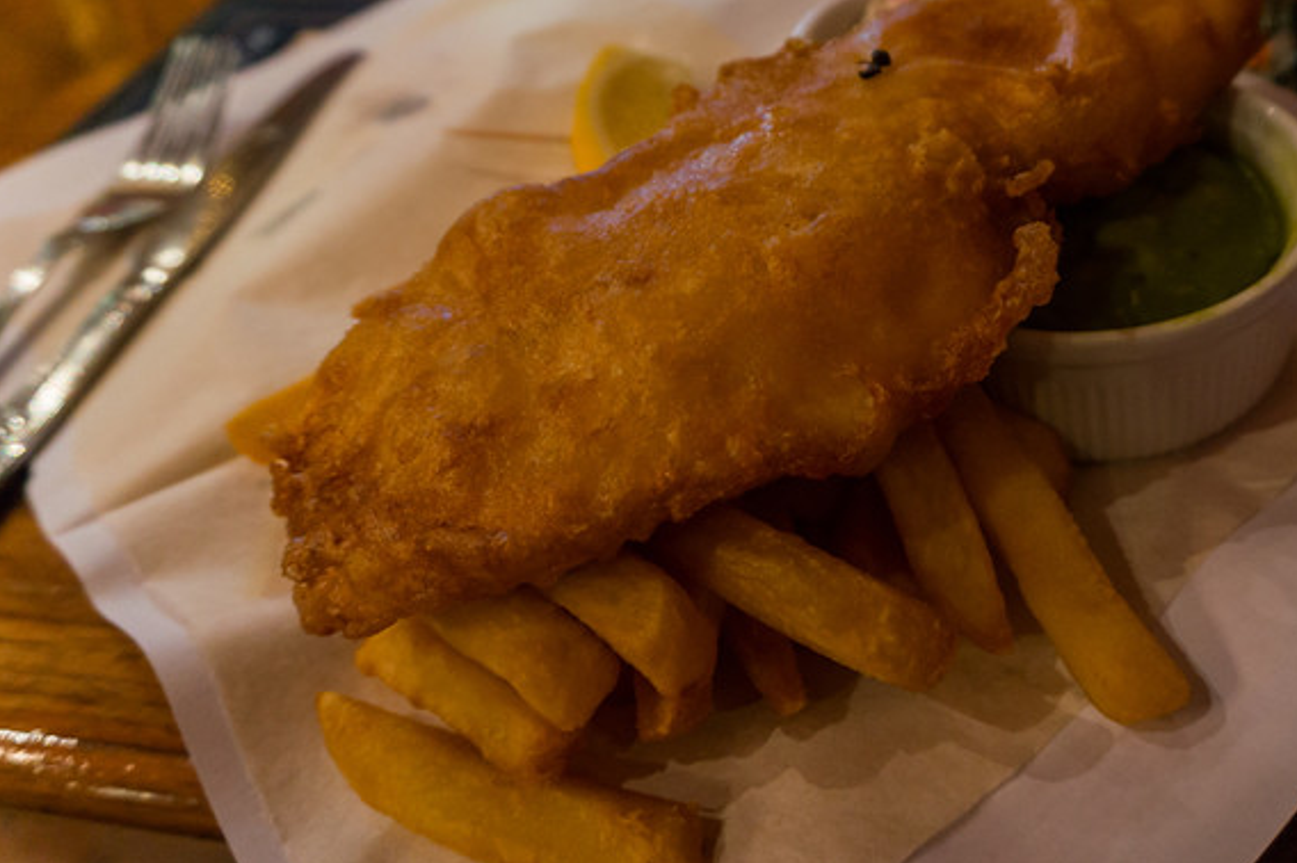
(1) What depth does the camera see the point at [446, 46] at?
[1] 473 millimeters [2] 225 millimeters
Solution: 1
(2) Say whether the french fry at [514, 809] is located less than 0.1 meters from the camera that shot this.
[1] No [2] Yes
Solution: 1
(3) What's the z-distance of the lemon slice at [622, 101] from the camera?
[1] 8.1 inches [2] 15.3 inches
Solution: 2
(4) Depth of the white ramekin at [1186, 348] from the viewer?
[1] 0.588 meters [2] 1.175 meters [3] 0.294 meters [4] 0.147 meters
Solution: 3
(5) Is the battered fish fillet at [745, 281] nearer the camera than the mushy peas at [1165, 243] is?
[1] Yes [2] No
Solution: 1
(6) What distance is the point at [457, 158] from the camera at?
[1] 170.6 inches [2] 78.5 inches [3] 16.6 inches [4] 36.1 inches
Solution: 3
